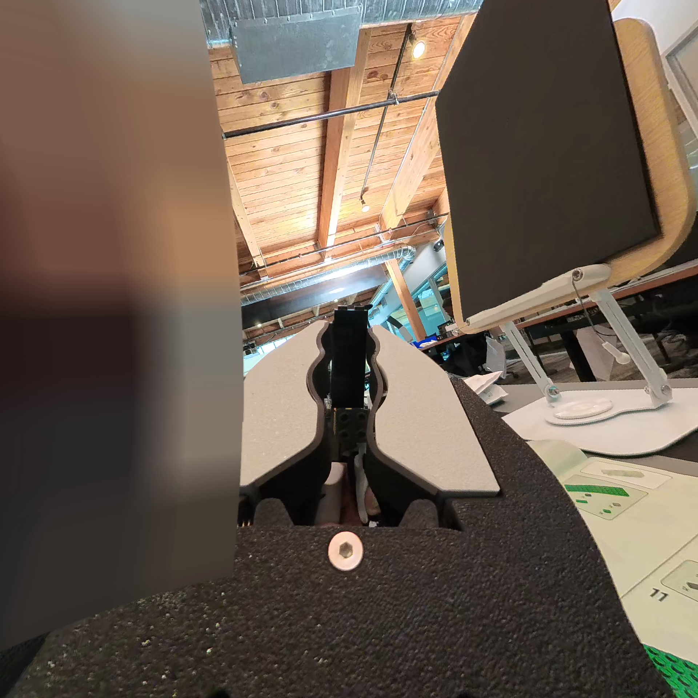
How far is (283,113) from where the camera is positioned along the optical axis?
2854 millimetres

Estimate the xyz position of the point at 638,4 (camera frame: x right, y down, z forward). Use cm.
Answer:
(251.7, -298.7, 254.2)

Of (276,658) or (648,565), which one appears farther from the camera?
(648,565)

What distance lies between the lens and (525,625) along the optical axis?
0.04 m

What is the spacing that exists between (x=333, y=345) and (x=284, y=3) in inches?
82.03

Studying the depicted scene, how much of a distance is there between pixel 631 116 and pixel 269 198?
169.70 inches

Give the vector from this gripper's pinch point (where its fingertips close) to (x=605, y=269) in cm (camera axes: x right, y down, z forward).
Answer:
(23.7, -6.4, 12.8)

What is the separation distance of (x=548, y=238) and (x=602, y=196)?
0.203ft

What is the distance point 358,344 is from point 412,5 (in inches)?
94.76

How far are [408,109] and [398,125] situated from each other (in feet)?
0.64

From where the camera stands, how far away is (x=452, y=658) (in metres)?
0.04

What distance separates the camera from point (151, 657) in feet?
0.13

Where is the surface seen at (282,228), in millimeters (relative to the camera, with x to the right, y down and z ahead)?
(-1069, -1942, 4720)

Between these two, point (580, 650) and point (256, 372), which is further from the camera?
point (256, 372)

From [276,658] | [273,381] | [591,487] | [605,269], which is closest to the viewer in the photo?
[276,658]

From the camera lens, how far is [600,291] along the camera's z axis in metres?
0.31

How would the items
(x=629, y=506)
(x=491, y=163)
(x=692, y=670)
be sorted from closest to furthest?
(x=692, y=670) < (x=629, y=506) < (x=491, y=163)

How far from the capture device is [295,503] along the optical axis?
7.3 centimetres

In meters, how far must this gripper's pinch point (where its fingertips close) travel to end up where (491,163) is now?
0.43

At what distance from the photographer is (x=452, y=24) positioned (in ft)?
8.61

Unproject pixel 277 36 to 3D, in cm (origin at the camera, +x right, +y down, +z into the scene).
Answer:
(-36.7, -159.5, 149.6)

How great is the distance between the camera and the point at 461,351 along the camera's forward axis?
12.146 ft

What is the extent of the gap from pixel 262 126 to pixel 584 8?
8.508 feet

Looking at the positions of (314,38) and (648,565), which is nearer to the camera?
(648,565)

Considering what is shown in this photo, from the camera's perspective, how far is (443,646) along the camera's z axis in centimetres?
4.0

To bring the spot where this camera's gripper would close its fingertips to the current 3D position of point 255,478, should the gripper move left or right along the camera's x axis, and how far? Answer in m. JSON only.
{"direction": "left", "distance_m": 0.021}

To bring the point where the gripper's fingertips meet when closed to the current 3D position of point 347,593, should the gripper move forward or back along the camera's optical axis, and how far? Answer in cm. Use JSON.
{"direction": "back", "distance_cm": 9.9}
